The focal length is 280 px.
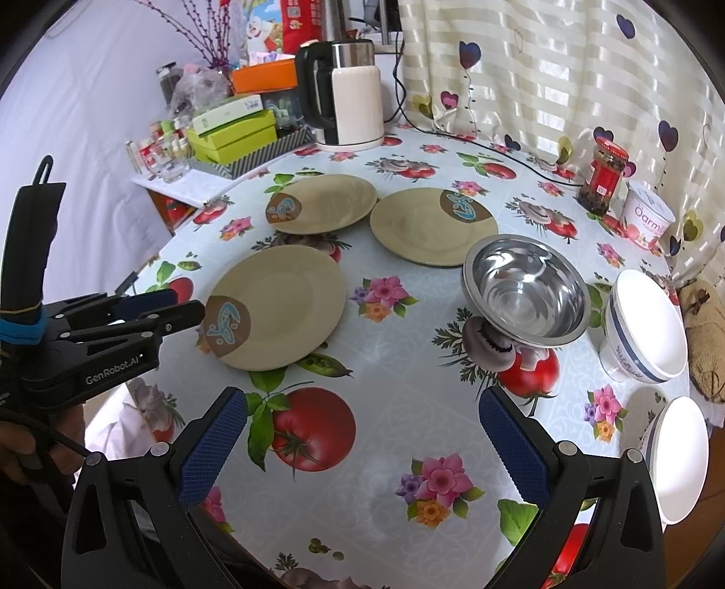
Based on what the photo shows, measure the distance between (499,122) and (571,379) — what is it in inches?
21.24

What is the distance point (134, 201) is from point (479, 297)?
120.8cm

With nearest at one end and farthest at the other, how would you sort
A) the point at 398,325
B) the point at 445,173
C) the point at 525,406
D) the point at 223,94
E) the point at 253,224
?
the point at 525,406 < the point at 398,325 < the point at 253,224 < the point at 445,173 < the point at 223,94

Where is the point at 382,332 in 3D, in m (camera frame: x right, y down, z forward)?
(0.018, 0.021, 0.240)

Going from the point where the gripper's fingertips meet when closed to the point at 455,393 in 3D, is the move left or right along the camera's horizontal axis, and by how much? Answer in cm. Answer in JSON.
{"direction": "right", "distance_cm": 7.2}

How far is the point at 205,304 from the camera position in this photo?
0.918ft

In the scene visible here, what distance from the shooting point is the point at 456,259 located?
0.270 meters

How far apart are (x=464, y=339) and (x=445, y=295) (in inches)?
1.98

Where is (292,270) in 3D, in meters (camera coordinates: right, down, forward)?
(-0.074, -0.040, 0.289)

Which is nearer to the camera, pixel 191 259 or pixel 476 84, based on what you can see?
pixel 191 259

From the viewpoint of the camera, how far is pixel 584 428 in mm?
163

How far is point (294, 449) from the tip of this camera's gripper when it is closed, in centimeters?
10.2

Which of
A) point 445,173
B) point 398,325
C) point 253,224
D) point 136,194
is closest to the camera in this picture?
point 398,325

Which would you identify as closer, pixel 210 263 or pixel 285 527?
pixel 285 527

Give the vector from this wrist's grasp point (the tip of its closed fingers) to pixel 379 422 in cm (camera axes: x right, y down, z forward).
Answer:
(1.2, 4.8, 6.5)

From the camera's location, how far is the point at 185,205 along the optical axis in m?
0.866

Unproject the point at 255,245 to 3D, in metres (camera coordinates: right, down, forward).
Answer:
(-0.135, -0.080, 0.331)

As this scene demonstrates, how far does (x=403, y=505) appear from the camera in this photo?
0.507 ft

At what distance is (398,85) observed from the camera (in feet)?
1.578

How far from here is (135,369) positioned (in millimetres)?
102

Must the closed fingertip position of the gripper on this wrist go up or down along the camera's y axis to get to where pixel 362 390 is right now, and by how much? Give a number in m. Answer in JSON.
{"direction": "down", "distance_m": 0.028}

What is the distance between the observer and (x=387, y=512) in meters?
0.153

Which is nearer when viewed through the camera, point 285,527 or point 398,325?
point 285,527

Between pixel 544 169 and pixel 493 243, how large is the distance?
0.396 metres

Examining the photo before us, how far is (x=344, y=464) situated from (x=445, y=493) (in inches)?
2.98

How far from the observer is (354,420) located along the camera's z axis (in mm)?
197

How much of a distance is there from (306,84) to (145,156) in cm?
75.9
